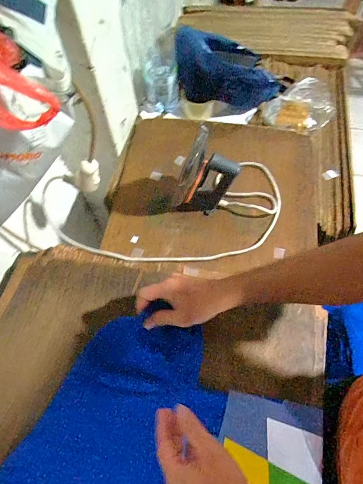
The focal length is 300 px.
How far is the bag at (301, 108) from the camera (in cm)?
79.7
